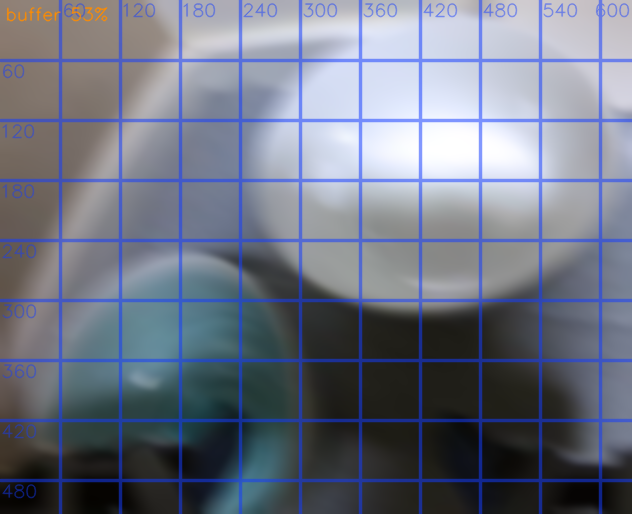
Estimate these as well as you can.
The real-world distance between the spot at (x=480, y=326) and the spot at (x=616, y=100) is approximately 13.2 cm.
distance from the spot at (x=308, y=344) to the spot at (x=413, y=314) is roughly 7.5 cm
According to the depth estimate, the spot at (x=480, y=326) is 16.9 cm from the camera.
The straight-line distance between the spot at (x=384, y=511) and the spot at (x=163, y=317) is 10.7 cm.
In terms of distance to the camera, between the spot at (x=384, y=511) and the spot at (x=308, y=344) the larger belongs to the spot at (x=308, y=344).
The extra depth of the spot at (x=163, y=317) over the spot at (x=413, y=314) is 5.8 cm.
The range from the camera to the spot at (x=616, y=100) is 19.5 cm.
